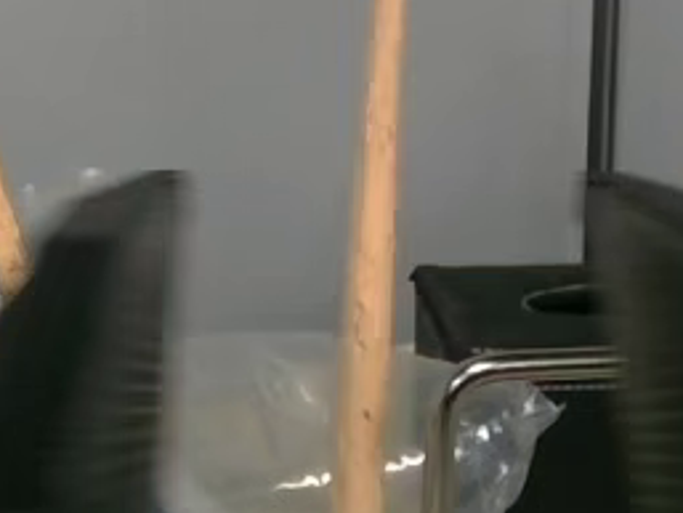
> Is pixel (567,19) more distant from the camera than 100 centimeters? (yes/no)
no
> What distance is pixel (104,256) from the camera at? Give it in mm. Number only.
78
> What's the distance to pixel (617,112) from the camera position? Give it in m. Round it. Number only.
0.86
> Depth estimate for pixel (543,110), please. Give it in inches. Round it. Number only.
34
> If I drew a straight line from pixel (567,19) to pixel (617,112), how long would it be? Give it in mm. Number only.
91
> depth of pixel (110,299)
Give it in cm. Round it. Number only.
7
